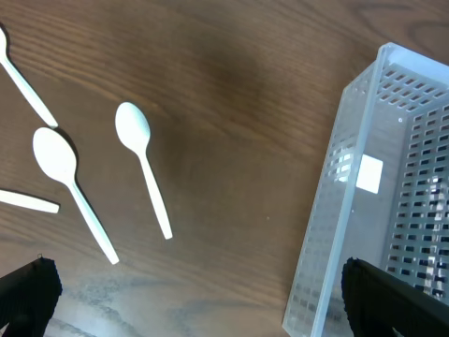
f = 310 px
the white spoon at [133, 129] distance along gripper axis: 0.271 meters
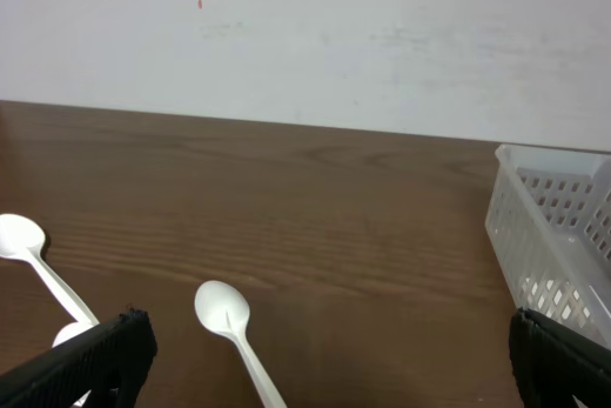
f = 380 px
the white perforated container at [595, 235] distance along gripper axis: 0.258 meters
